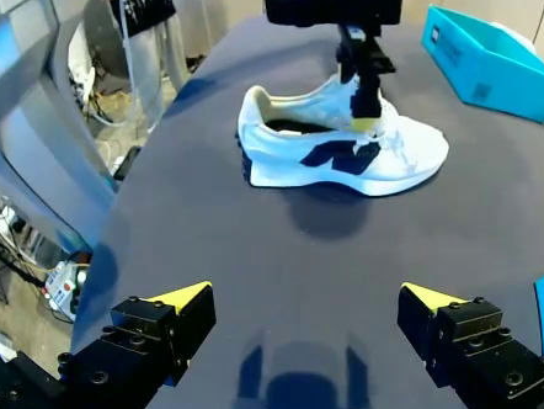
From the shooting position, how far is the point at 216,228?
326mm

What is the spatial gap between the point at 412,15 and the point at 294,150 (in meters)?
1.939

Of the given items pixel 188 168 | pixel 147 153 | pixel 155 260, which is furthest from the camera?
pixel 147 153

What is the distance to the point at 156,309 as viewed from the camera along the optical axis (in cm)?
8.1

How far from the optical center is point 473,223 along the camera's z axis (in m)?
0.276

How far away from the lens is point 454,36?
0.398 m

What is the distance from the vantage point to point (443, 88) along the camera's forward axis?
1.491 feet

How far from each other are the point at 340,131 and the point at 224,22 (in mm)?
2224

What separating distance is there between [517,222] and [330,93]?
345 millimetres

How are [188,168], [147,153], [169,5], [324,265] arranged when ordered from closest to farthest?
[324,265] → [188,168] → [147,153] → [169,5]

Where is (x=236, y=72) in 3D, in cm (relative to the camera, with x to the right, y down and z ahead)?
(-9.1, -30.8, 55.0)

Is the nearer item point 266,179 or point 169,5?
point 266,179

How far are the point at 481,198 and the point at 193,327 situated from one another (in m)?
0.399

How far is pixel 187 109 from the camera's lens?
1.599 ft

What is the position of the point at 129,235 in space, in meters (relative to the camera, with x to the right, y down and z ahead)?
(-0.209, 0.047, 0.336)

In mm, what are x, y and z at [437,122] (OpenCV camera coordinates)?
(302, -152, 390)

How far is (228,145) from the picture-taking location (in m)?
0.407

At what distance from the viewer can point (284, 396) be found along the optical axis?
20.9 centimetres

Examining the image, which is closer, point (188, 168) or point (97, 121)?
point (188, 168)

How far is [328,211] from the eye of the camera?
0.319 meters

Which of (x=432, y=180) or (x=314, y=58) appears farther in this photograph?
(x=314, y=58)

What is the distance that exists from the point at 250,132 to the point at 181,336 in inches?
9.68

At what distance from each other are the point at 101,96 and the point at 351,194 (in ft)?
10.269
